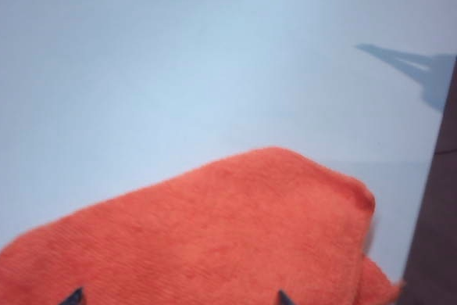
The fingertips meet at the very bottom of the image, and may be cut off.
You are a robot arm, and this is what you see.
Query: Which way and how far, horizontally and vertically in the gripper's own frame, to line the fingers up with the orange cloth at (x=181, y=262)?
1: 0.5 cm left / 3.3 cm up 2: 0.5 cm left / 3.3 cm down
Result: 2: 0.5 cm left / 3.3 cm down
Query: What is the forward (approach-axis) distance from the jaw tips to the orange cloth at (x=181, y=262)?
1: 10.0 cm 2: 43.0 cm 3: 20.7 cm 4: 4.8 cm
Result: 4: 4.8 cm
